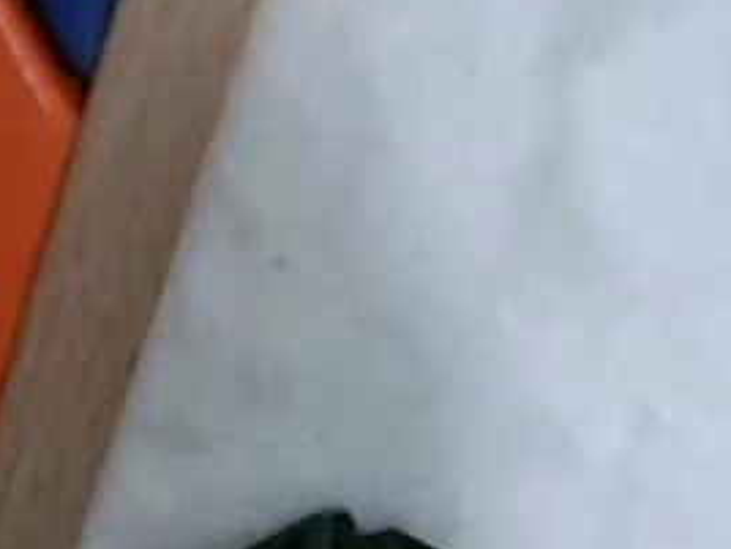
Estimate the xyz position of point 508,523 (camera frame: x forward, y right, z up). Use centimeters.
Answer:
(11.2, 1.3, -2.3)

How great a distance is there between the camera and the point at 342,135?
0.102 m

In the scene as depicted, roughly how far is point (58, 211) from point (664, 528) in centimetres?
6.0

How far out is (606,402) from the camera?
0.351 ft

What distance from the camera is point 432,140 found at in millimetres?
102

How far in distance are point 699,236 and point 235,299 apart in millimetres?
40

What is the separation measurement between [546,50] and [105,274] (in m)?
0.040

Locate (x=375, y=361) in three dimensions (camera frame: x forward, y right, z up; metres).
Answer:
(0.108, 0.001, -0.008)

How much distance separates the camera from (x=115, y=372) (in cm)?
10.5

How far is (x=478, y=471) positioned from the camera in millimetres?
110

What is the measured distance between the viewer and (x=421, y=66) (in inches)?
3.93

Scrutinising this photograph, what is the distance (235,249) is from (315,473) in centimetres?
2.2

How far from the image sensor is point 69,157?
0.326 ft

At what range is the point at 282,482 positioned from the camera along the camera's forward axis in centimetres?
11.3

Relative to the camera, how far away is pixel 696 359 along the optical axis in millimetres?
105

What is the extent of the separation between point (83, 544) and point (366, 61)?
0.053 metres

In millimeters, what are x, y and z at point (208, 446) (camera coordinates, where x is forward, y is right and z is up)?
(112, -14, -16)
